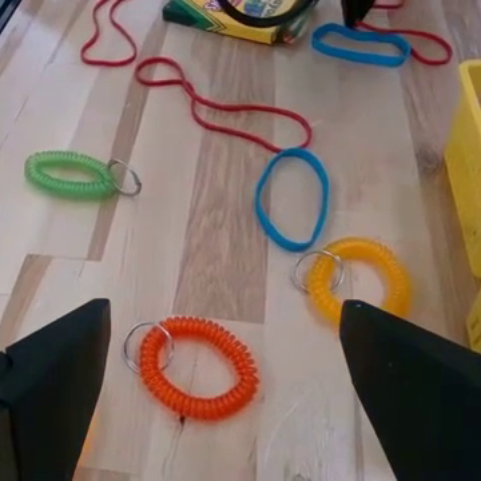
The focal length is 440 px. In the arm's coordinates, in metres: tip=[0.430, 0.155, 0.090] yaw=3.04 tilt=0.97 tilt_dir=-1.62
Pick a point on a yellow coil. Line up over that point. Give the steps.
Yellow coil: at (361, 282)
Going straight down, the gripper lands at: (223, 412)
Error right in the picture ≈ 0.073 m
Error up in the picture ≈ 0.064 m
Picture right, in the arm's axes = (cos(yaw), sin(yaw)) = (cos(3.04), sin(3.04)) = (-0.995, 0.101)
Picture up, in the arm's axes = (-sin(yaw), cos(yaw)) = (-0.101, -0.995)
Move = error right × picture right + error up × picture up = 0.073 × (-0.995, 0.101) + 0.064 × (-0.101, -0.995) = (-0.079, -0.056) m
Goal = tip + move = (0.430, 0.155) + (-0.079, -0.056) = (0.351, 0.099) m
Length of the move = √((-0.079)² + (-0.056)²) = 0.097 m
Already lined up (within 0.02 m)? 0.097 ≥ 0.02, so no
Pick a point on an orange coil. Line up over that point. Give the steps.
Orange coil: at (197, 368)
Going straight down, the gripper lands at: (223, 412)
Error right in the picture ≈ -0.011 m
Error up in the picture ≈ 0.021 m
Picture right, in the arm's axes = (cos(yaw), sin(yaw)) = (cos(3.04), sin(3.04)) = (-0.995, 0.101)
Picture up, in the arm's axes = (-sin(yaw), cos(yaw)) = (-0.101, -0.995)
Move = error right × picture right + error up × picture up = -0.011 × (-0.995, 0.101) + 0.021 × (-0.101, -0.995) = (0.009, -0.022) m
Goal = tip + move = (0.430, 0.155) + (0.009, -0.022) = (0.439, 0.133) m
Length of the move = √(0.009² + (-0.022)²) = 0.024 m
Already lined up (within 0.02 m)? 0.024 ≥ 0.02, so no
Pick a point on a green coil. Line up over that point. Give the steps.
Green coil: at (75, 175)
Going straight down, the gripper lands at: (223, 412)
Error right in the picture ≈ -0.086 m
Error up in the picture ≈ 0.142 m
Picture right, in the arm's axes = (cos(yaw), sin(yaw)) = (cos(3.04), sin(3.04)) = (-0.995, 0.101)
Picture up, in the arm's axes = (-sin(yaw), cos(yaw)) = (-0.101, -0.995)
Move = error right × picture right + error up × picture up = -0.086 × (-0.995, 0.101) + 0.142 × (-0.101, -0.995) = (0.071, -0.150) m
Goal = tip + move = (0.430, 0.155) + (0.071, -0.150) = (0.501, 0.005) m
Length of the move = √(0.071² + (-0.150)²) = 0.166 m
Already lined up (within 0.02 m)? 0.166 ≥ 0.02, so no
